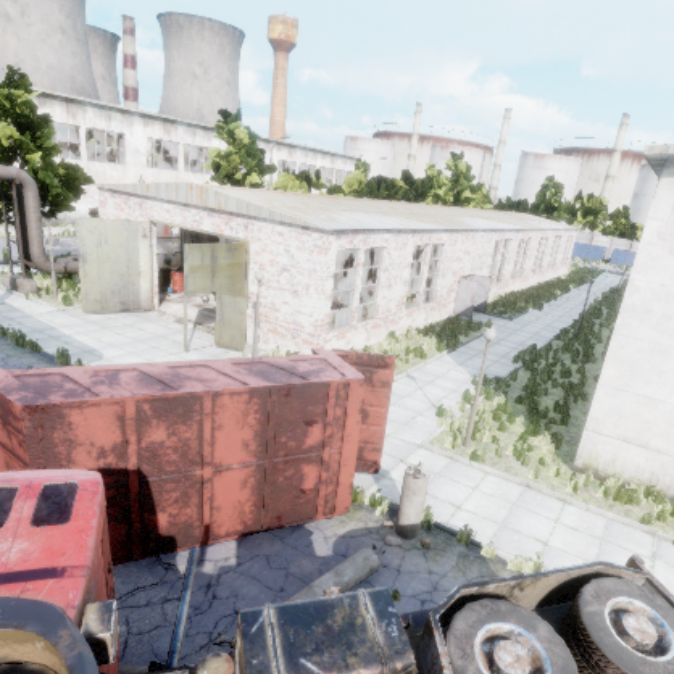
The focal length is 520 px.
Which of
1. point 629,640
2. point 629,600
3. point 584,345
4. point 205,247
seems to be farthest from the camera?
point 584,345

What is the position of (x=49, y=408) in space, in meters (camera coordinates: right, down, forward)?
(-4.09, 1.06, 7.68)

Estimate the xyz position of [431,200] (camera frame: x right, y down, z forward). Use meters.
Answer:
(10.84, -15.15, 59.08)

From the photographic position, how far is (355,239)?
778 inches

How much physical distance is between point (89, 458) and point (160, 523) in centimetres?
174

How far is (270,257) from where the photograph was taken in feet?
64.9

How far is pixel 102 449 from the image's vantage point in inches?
321

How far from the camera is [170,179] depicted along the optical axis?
53.1 metres

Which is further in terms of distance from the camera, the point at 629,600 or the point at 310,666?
the point at 629,600

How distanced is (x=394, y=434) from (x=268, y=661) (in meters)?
10.8

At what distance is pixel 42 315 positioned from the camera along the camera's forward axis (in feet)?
72.6

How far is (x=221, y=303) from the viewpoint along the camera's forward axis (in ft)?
64.7

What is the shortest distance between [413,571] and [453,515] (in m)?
2.21

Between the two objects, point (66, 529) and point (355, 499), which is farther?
point (355, 499)

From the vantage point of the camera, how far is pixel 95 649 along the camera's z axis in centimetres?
438

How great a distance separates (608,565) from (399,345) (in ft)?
55.6

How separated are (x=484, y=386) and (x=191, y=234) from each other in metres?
18.2

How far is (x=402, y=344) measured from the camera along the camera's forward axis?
22.3 meters

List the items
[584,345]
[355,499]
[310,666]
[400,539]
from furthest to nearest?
[584,345]
[355,499]
[400,539]
[310,666]

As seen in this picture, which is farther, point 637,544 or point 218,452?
point 637,544

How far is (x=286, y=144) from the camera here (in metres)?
65.2

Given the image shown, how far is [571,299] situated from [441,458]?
3276cm

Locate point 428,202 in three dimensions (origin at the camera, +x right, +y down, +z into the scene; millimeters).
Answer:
(10496, -14996, 59185)
